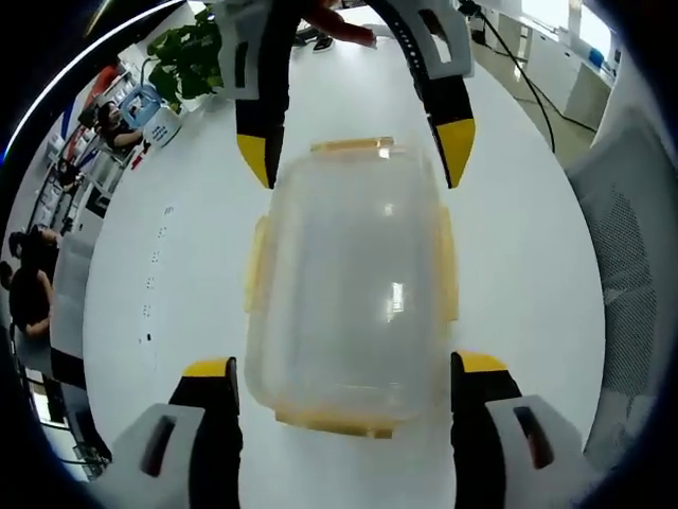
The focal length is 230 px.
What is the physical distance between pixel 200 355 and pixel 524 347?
320 millimetres

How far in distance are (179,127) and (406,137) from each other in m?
0.601

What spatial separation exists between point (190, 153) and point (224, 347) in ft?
1.254

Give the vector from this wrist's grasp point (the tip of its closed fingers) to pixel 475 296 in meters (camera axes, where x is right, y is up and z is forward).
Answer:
(0.111, 0.016, 0.036)

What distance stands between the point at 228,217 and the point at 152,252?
0.182m

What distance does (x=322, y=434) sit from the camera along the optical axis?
0.477 ft

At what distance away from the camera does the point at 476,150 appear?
206 millimetres

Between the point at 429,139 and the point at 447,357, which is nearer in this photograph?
the point at 447,357

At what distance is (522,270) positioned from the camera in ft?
0.509

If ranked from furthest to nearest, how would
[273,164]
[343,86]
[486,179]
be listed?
[343,86] > [486,179] > [273,164]

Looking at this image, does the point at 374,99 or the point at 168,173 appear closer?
the point at 374,99

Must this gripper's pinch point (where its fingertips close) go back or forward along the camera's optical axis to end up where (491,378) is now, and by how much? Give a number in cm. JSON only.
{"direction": "back", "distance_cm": 5.5}

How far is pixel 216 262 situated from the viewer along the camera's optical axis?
225 millimetres

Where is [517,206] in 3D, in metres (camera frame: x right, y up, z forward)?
(0.178, 0.049, 0.174)

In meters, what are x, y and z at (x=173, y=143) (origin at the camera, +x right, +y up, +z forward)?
(-0.437, 0.285, 0.397)

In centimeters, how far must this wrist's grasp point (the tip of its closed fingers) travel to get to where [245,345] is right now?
11.5

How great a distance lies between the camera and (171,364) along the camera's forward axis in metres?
0.196

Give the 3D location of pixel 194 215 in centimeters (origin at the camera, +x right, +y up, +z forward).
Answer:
(-21.1, 5.5, 26.4)

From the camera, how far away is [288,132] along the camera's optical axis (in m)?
0.276

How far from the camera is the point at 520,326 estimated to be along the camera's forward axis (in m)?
0.141

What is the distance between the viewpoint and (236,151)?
0.290 meters

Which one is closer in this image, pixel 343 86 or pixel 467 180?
pixel 467 180

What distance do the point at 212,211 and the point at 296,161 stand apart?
12.8cm

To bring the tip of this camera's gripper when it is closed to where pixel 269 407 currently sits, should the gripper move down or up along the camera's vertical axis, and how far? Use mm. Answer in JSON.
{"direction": "down", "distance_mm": 88}

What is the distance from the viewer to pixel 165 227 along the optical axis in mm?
277

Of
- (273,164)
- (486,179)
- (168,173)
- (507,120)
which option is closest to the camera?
(273,164)

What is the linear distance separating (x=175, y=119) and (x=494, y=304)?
0.754 meters
